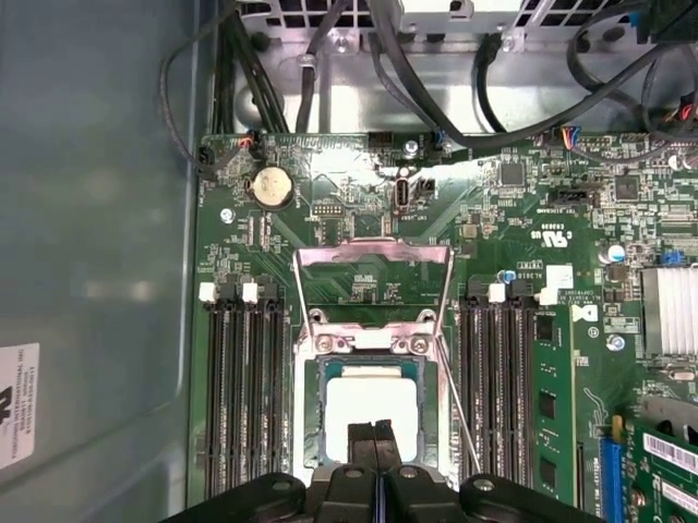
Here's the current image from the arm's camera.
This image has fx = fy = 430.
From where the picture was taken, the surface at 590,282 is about 21.5 centimetres away.
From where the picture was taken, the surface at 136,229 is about 16.9 centimetres away.
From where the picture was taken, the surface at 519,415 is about 20.7 centimetres away.
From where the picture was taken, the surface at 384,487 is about 11.2 centimetres away.
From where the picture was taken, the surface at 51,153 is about 12.2 centimetres away.
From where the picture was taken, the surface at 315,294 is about 21.9 centimetres away.
